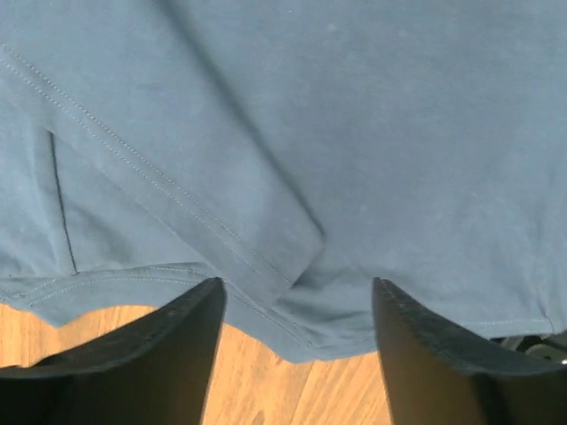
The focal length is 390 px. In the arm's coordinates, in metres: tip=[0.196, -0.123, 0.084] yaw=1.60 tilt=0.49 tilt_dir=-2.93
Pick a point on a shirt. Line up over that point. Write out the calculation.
Shirt: at (389, 119)
Going straight down, the gripper lands at: (314, 221)
Error right in the picture ≈ 0.037 m
Error up in the picture ≈ 0.055 m
Picture right, in the arm's axes = (cos(yaw), sin(yaw)) = (cos(1.60), sin(1.60)) = (-0.029, 1.000)
Picture up, in the arm's axes = (-sin(yaw), cos(yaw)) = (-1.000, -0.029)
Move = error right × picture right + error up × picture up = 0.037 × (-0.029, 1.000) + 0.055 × (-1.000, -0.029) = (-0.056, 0.035) m
Target = tip + move = (0.196, -0.123) + (-0.056, 0.035) = (0.140, -0.088) m
Distance to move = √((-0.056)² + 0.035²) = 0.066 m
Already lined up (within 0.02 m)? 0.066 ≥ 0.02, so no
